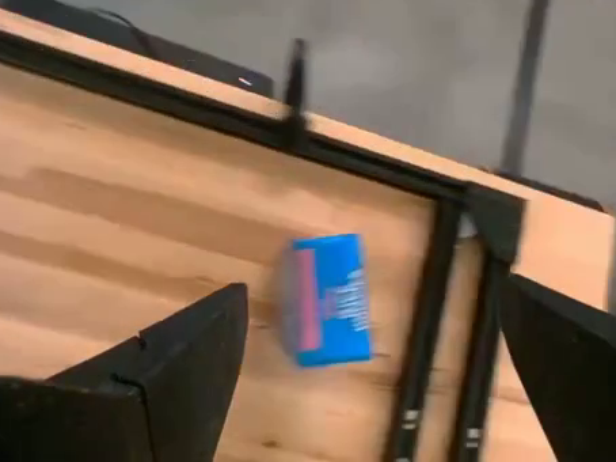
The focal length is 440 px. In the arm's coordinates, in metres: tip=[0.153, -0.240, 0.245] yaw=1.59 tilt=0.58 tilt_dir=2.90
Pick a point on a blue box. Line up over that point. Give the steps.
Blue box: at (327, 334)
Spot straight below the gripper: (312, 300)
Error right in the picture ≈ 0.010 m
Error up in the picture ≈ -0.019 m
Picture right, in the arm's axes = (cos(yaw), sin(yaw)) = (cos(1.59), sin(1.59)) = (-0.019, 1.000)
Picture up, in the arm's axes = (-sin(yaw), cos(yaw)) = (-1.000, -0.019)
Move = error right × picture right + error up × picture up = 0.010 × (-0.019, 1.000) + (-0.019) × (-1.000, -0.019) = (0.019, 0.010) m
Goal = tip + move = (0.153, -0.240) + (0.019, 0.010) = (0.172, -0.230) m
Distance to move = √(0.019² + 0.010²) = 0.021 m
Lined up already (within 0.02 m)? 0.021 ≥ 0.02, so no
